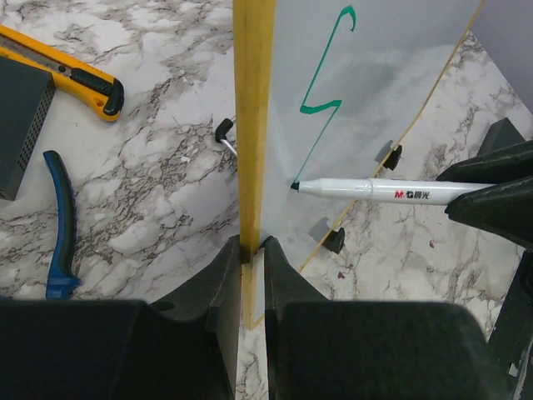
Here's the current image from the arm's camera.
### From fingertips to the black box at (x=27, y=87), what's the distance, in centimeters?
22.6 centimeters.

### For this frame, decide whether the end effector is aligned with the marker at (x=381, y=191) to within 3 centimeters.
No.

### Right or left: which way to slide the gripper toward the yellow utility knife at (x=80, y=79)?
Left.

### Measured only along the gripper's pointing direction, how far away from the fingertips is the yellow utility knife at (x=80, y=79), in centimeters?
16.5 centimeters.

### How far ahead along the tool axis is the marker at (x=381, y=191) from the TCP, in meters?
0.006 meters.

